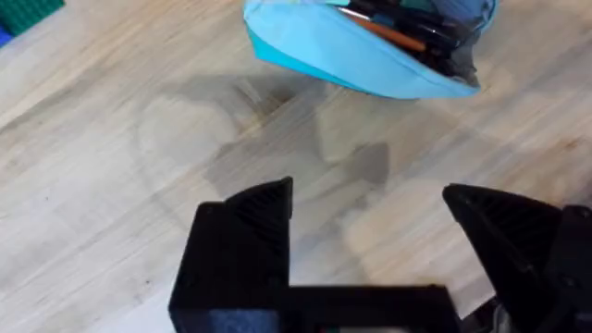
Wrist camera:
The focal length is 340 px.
**How far away from the viewer does point (79, 61) sit? (in metres)**
0.334 meters

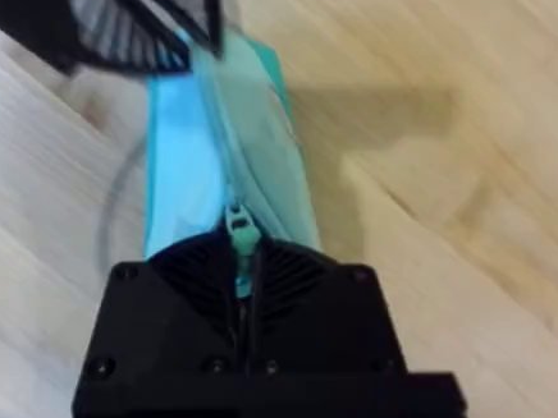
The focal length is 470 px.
**How far away from the viewer does point (475, 364) sit? (in metres)**
0.336 meters

